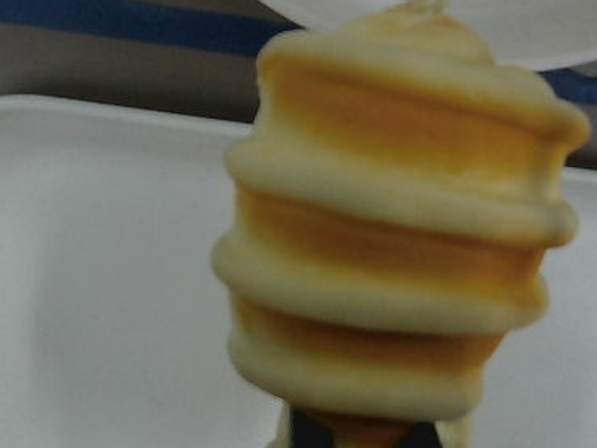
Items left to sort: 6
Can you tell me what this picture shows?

A cream and orange-brown object with a ridged spiral shape, looking like a bread roll or toy pastry, is seen close up in front of a white tray or plate.

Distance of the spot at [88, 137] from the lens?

About 19.4 centimeters

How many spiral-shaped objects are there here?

Just one

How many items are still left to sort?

There are 6 items left to sort.

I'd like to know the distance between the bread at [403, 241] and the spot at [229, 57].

About 8.9 centimeters

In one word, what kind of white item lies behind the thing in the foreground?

Tray

